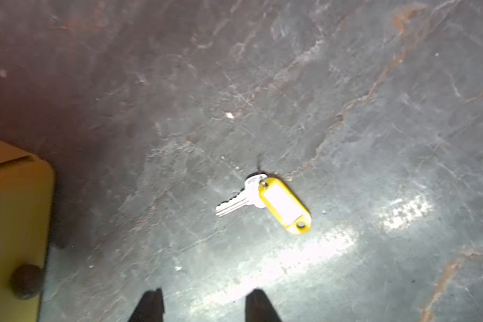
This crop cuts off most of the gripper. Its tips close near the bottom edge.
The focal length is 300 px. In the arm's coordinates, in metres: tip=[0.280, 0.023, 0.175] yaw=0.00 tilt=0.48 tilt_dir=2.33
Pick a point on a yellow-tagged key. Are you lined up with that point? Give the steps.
Yellow-tagged key: at (281, 201)
Going straight down, the gripper lands at: (266, 184)
Gap right in the image ≈ 0.011 m
Gap up in the image ≈ -0.012 m
Image right, in the arm's axes = (cos(yaw), sin(yaw)) = (cos(0.00), sin(0.00)) = (1.000, 0.000)
Image up, in the arm's axes = (-sin(yaw), cos(yaw)) = (0.000, 1.000)
Move = gap right × image right + gap up × image up = 0.011 × (1.000, 0.000) + (-0.012) × (0.000, 1.000) = (0.011, -0.012) m
New position = tip + move = (0.280, 0.023) + (0.011, -0.012) = (0.291, 0.011) m
Distance to move = √(0.011² + (-0.012)²) = 0.016 m
Lined up (within 0.02 m)? 0.016 < 0.02, so yes
